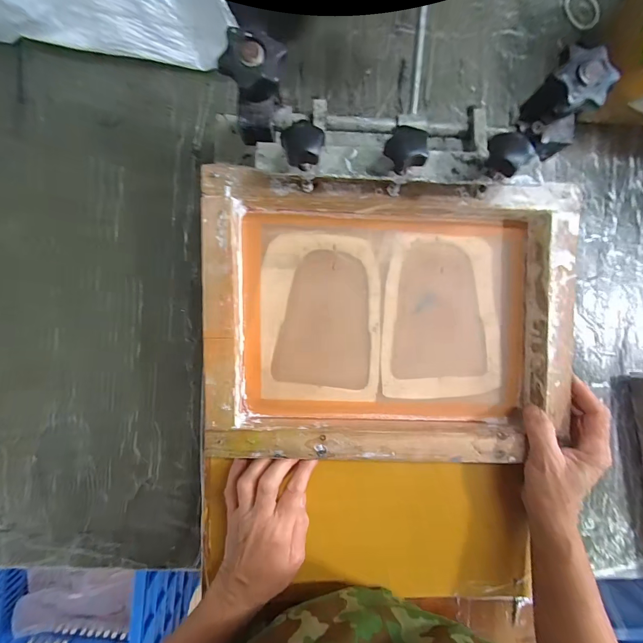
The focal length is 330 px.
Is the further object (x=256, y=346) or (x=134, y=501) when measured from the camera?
(x=134, y=501)

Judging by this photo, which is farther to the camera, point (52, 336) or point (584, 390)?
point (52, 336)

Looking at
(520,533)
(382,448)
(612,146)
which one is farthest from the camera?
(612,146)

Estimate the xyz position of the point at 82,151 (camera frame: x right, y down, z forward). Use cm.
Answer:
(-27.3, -19.5, 37.3)

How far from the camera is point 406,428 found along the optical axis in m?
0.323

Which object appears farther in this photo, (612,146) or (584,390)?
(612,146)

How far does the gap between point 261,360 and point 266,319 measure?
42 mm

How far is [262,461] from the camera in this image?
1.034 ft

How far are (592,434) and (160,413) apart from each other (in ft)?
1.465

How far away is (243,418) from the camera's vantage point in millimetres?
329

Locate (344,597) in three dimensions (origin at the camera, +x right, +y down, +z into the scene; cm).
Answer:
(2.0, 24.3, 28.6)

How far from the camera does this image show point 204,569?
337 mm

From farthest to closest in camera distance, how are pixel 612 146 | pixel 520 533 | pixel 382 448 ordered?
pixel 612 146
pixel 520 533
pixel 382 448

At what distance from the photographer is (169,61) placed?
370 millimetres

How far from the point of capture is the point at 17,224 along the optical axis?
0.362 m

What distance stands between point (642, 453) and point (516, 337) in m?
0.237

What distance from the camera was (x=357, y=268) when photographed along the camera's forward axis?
334mm

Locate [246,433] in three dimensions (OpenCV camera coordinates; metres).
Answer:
(-0.071, 0.106, 0.308)

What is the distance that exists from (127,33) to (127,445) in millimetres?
448

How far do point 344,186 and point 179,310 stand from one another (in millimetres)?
231

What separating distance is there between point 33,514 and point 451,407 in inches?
18.98

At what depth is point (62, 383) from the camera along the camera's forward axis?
371 millimetres

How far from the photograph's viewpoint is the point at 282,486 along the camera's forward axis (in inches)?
12.27
